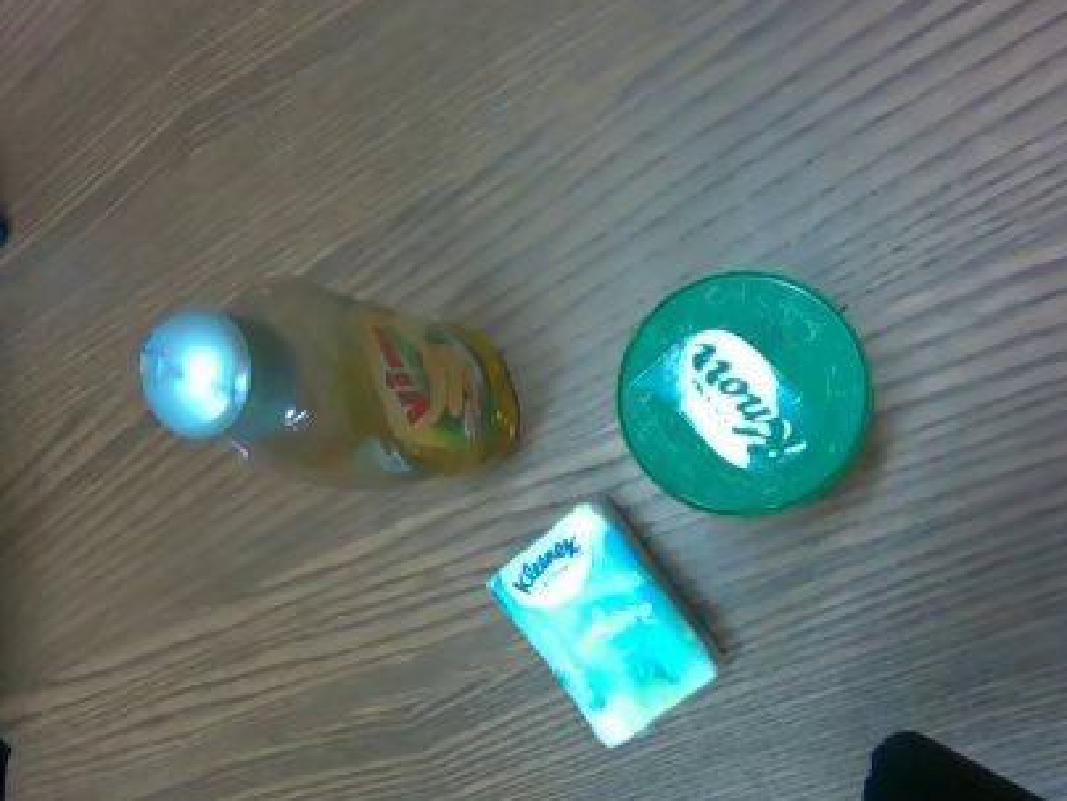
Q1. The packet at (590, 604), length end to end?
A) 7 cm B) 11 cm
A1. A)

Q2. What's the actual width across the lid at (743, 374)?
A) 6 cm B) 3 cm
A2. A)

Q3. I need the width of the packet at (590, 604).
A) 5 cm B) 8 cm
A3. A)

